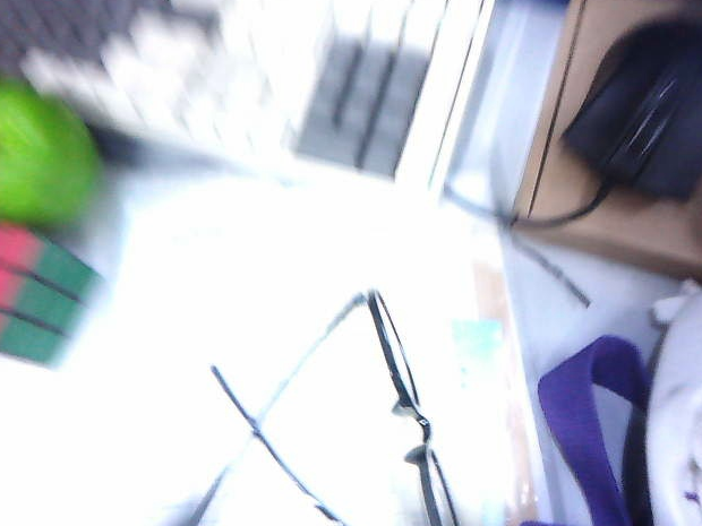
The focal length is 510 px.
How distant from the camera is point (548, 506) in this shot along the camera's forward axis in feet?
0.78

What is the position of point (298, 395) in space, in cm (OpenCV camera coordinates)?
(-2.6, 6.6, 25.5)

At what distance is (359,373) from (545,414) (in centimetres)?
9.3

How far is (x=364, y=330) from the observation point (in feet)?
0.87

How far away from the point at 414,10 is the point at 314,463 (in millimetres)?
242

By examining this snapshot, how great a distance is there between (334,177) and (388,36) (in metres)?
0.08

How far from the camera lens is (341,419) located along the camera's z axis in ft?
0.82

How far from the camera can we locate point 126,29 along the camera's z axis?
0.30 m

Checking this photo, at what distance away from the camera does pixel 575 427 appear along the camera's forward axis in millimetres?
232

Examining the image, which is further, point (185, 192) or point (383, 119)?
point (185, 192)

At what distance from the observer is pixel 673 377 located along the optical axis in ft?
0.71

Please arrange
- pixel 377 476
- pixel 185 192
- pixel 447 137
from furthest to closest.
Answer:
pixel 185 192
pixel 447 137
pixel 377 476

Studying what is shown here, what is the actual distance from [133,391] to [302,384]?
87mm

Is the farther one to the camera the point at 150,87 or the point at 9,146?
the point at 150,87

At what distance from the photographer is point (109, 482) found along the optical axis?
0.825 ft

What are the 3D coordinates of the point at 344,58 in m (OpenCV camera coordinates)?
(-0.003, -0.112, 0.283)

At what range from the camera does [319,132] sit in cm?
27.6
